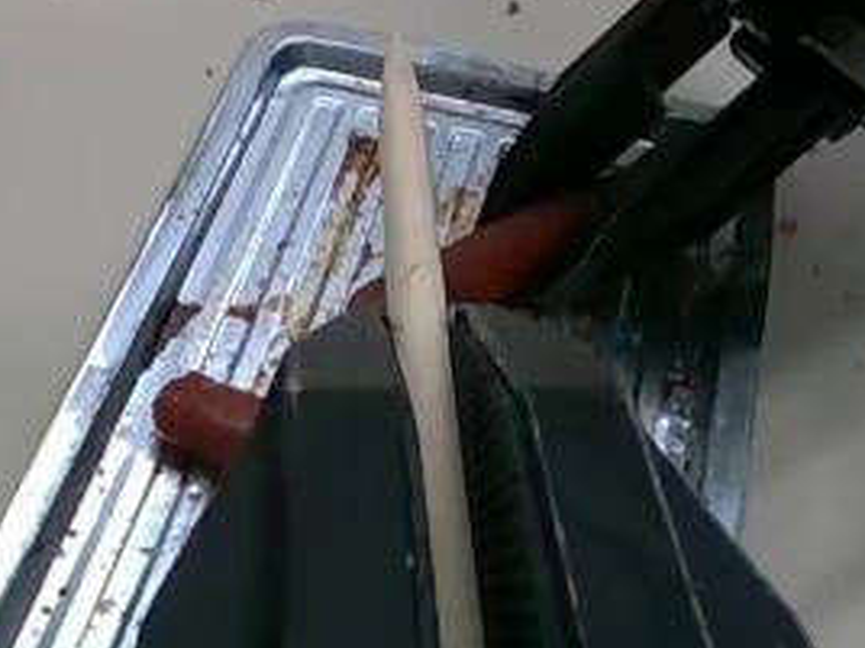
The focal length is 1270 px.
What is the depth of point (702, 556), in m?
0.068
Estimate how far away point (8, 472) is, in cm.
27.1
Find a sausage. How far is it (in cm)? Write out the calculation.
Location: (208, 417)
Opposite edges: (189, 456), (216, 381)
Span in the image = √((216 − 189)² + (456 − 381)²) = 80 px
Actual span ≈ 1.7 cm
Distance = focal length × actual span / span in the image = 1270 × 1.7 / 80 = 27.0 cm
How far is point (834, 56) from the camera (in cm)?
25.9
